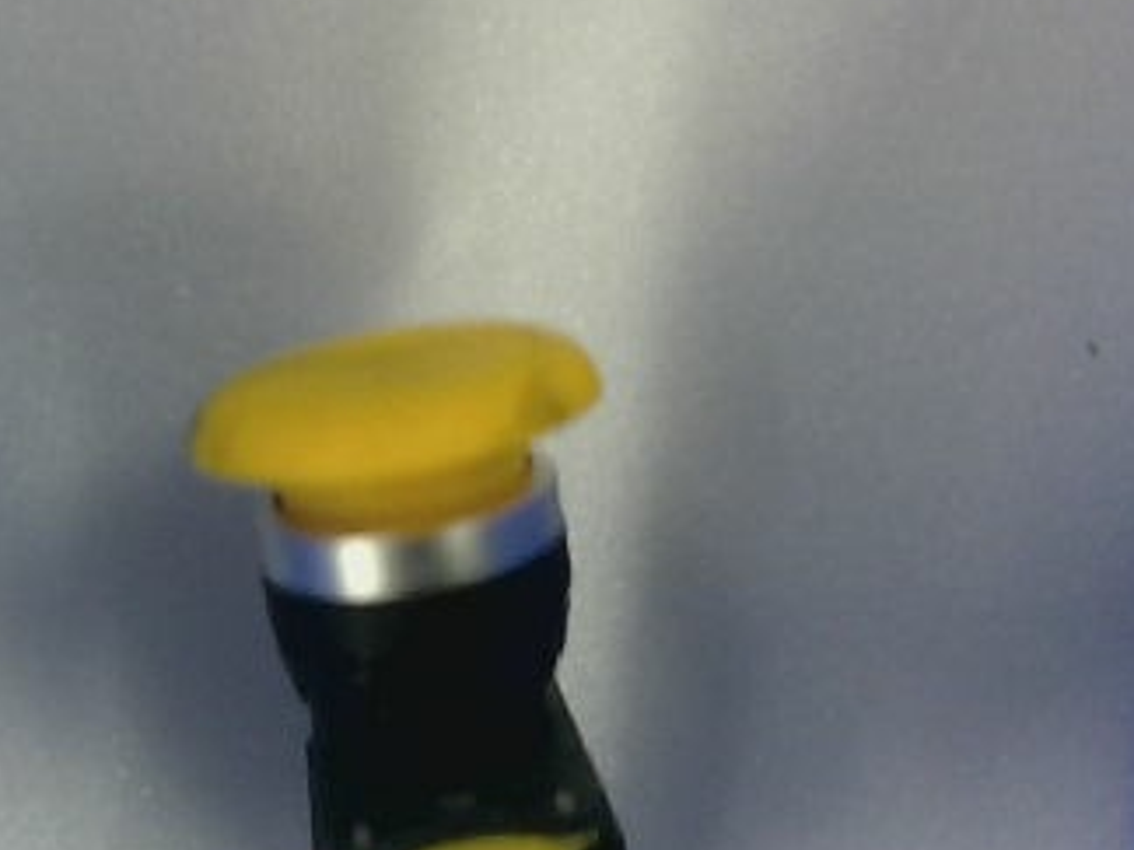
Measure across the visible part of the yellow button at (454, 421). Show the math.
Real size ≈ 4.3 cm
Opposite edges: (198, 464), (595, 398)
Apparent size = √((595 − 198)² + (464 − 398)²) = 402 px
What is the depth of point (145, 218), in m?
0.179
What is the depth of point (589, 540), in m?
0.189
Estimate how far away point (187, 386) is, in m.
0.184
